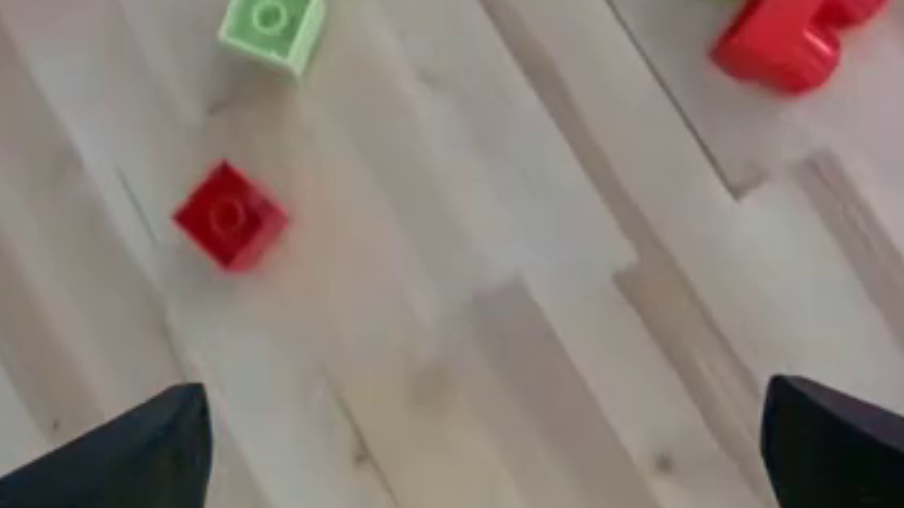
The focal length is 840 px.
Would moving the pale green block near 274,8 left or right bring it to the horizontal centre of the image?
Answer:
right
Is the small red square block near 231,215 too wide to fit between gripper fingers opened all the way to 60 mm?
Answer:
no
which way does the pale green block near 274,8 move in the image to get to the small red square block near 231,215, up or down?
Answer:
down
